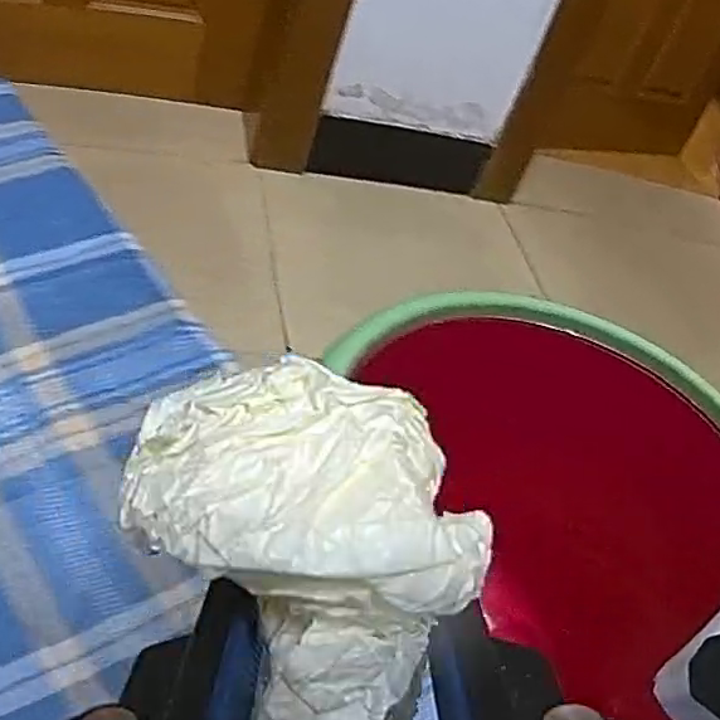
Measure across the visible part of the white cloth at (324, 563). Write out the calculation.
True size ≈ 5.6 cm
Endpoints: (238, 370), (391, 715)
Size in pixels = sqrt((391 - 238)^2 + (715 - 370)^2) = 377 px
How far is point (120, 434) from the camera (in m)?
0.242
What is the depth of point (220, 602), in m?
0.100
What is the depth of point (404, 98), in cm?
133.2
